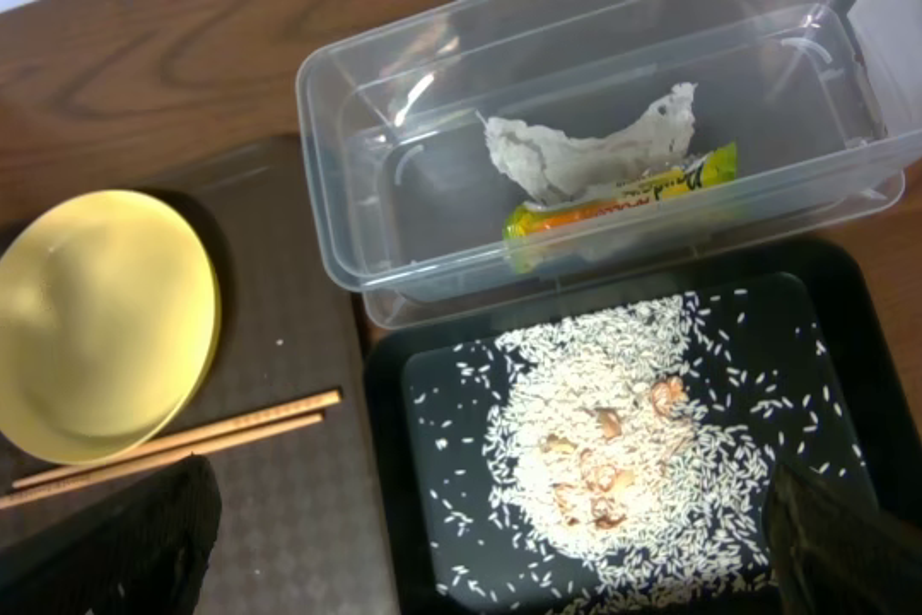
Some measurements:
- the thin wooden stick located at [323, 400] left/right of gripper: left
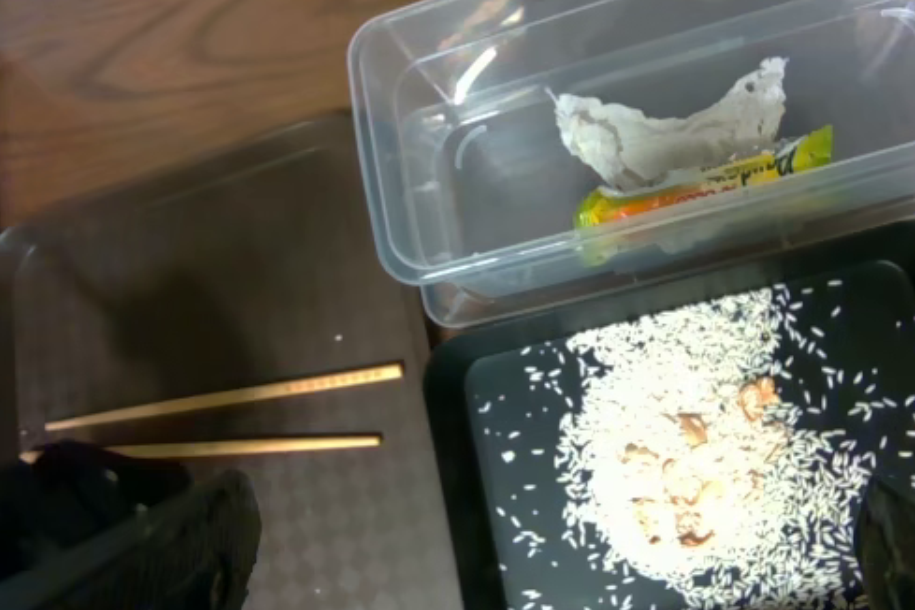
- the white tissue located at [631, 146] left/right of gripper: right
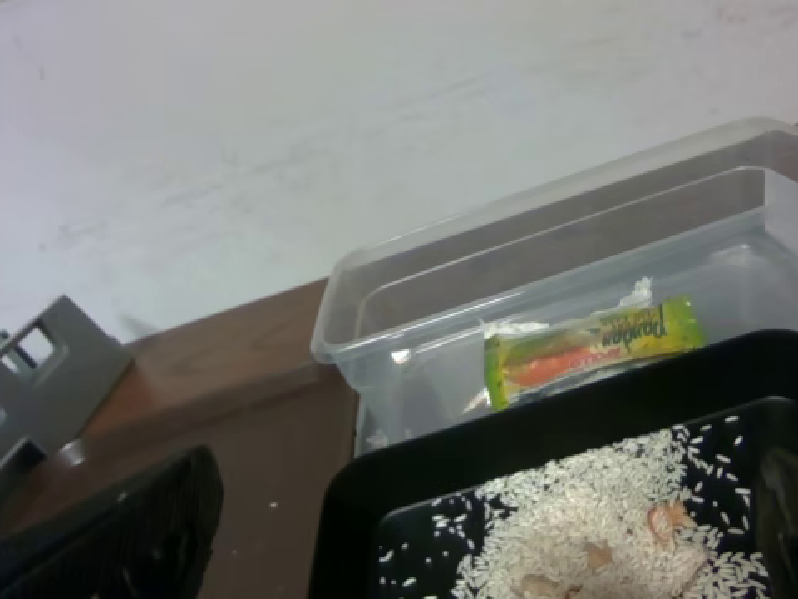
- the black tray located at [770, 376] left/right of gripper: right
